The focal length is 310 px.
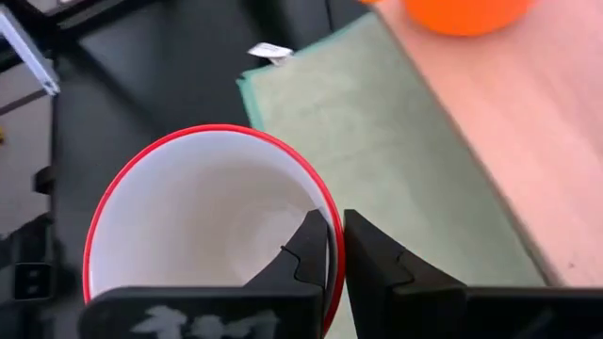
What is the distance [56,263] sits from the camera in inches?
15.21

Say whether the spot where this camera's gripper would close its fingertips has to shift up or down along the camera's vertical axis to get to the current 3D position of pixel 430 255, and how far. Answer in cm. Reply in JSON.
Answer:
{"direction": "down", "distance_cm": 5.9}

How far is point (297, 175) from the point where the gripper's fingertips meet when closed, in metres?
0.02

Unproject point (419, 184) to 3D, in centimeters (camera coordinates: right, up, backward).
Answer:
(11.6, -1.3, -30.5)

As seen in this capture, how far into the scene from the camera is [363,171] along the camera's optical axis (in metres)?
0.32

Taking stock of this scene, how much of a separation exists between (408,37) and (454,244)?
18.8 cm

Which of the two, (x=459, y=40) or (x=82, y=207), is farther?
(x=82, y=207)

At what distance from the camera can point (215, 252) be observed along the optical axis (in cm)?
14.0

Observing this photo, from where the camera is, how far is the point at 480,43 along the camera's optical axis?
0.605 ft

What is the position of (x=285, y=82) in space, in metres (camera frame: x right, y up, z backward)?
(-0.023, 0.112, -0.385)

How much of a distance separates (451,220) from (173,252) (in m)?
0.25

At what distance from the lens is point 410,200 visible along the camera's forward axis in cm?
30.2

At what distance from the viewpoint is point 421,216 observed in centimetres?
29.4

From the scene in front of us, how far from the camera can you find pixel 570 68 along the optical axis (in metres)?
0.17

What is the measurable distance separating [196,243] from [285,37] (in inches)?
13.86

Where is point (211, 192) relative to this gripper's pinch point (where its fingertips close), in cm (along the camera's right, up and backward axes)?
(-5.0, 0.9, -2.4)

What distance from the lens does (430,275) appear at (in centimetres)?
6.1

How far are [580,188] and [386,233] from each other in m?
0.17

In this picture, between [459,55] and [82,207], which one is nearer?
[459,55]

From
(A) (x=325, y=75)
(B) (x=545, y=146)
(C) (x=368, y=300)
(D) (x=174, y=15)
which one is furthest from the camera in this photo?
(D) (x=174, y=15)

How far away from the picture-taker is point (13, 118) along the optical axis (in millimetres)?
527

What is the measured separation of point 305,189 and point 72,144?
0.48 m

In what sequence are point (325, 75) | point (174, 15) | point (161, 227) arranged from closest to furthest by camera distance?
point (161, 227) < point (325, 75) < point (174, 15)

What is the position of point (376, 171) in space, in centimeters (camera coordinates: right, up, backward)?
(7.7, -0.1, -31.9)

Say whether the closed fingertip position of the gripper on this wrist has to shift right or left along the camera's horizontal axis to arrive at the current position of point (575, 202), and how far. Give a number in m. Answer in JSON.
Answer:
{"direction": "right", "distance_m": 0.119}

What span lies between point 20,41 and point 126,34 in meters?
0.16

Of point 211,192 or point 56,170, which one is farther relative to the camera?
point 56,170
